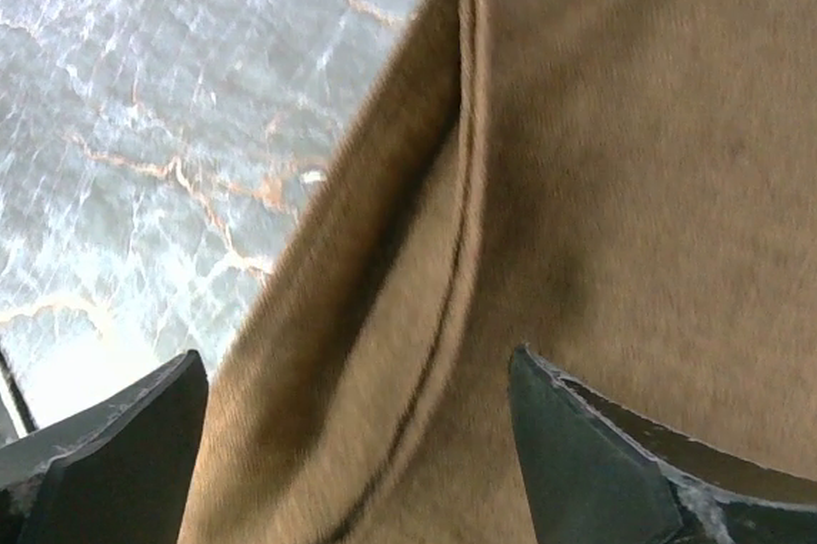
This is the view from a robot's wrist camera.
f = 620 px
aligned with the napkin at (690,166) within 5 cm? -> No
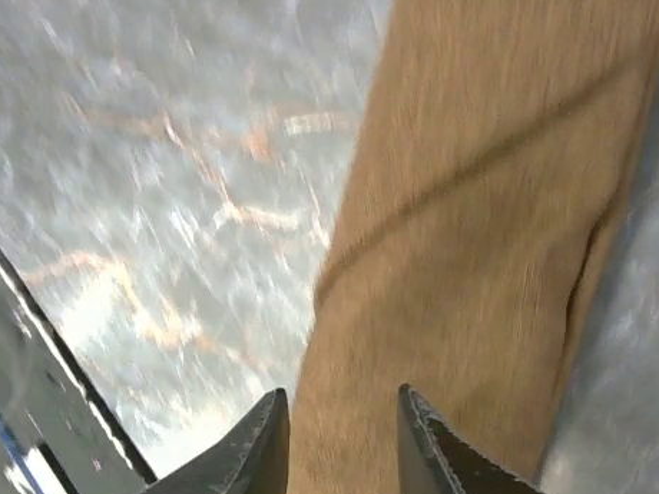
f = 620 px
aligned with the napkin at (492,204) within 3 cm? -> No
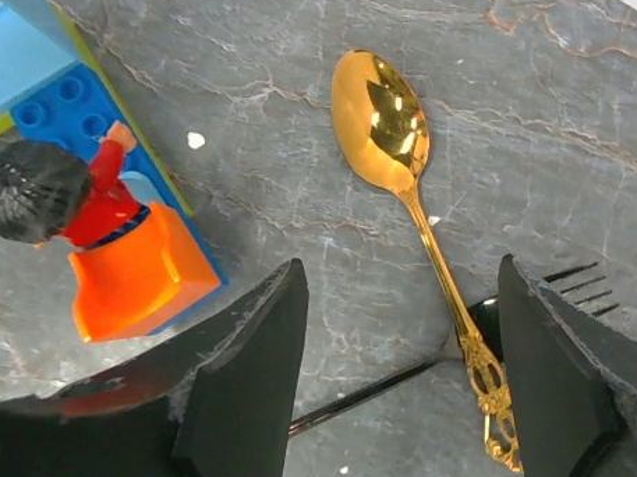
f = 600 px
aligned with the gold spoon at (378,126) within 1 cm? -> No
